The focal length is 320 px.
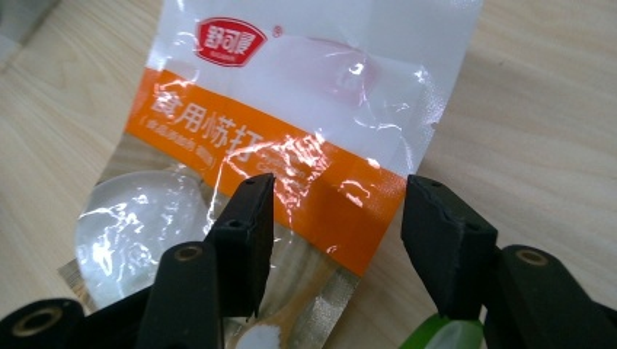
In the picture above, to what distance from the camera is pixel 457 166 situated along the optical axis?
0.487ft

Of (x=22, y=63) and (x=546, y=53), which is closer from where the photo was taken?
(x=546, y=53)

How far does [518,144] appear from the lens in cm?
14.4

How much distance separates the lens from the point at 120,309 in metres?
0.061

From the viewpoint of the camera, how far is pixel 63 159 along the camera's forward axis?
8.54 inches

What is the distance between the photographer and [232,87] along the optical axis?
0.137 metres

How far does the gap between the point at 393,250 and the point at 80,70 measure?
254mm

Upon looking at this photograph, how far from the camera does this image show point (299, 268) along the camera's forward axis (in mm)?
116

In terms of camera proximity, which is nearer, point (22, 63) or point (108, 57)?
point (108, 57)

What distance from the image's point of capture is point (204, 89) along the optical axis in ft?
0.486

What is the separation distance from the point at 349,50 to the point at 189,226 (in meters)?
0.094

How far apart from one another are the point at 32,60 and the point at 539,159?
0.353 m

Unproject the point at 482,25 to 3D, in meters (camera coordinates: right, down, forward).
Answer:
(0.090, -0.077, 0.162)

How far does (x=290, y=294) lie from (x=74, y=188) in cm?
17.7

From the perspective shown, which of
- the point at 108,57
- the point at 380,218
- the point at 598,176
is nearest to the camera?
the point at 380,218

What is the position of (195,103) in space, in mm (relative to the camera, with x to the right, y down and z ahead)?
(-53, -33, 149)

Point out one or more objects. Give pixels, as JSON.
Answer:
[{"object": "orange band", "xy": [291, 156]}]

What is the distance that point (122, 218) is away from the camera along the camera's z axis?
143 millimetres
